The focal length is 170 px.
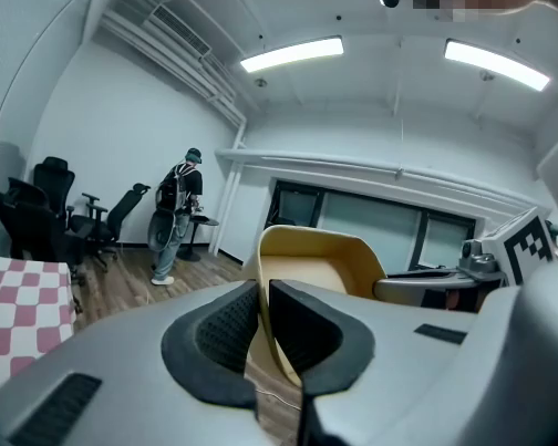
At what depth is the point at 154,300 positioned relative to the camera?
133.4cm

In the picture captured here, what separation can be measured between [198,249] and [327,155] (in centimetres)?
284.1

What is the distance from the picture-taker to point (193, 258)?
2.63 meters

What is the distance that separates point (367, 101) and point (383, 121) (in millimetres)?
465

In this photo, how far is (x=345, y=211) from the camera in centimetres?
265.6

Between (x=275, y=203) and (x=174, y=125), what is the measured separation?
7.310 feet

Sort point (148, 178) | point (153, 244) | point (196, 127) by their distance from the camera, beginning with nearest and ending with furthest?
point (153, 244) → point (148, 178) → point (196, 127)

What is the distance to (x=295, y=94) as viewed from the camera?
7.877 feet

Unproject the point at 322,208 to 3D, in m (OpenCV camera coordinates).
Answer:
(0.745, -0.235, 2.803)

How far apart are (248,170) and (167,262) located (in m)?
2.20

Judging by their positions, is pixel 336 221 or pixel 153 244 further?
pixel 336 221

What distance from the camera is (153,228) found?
1530mm

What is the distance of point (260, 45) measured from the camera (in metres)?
1.52

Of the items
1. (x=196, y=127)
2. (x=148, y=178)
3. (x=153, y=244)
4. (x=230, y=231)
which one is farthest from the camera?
(x=230, y=231)

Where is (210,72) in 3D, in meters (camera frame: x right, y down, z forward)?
(-0.972, -2.206, 1.719)

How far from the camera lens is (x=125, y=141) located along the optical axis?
57.23 inches

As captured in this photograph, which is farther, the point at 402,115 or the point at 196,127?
the point at 196,127

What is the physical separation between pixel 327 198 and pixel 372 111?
1.62 m

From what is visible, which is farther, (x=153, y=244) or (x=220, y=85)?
(x=220, y=85)

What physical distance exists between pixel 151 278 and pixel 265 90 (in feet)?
11.26

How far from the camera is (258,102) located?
273.6cm

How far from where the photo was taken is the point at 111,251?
157.5cm

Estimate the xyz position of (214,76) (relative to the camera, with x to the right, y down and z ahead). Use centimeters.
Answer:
(-94.7, -219.5, 180.9)
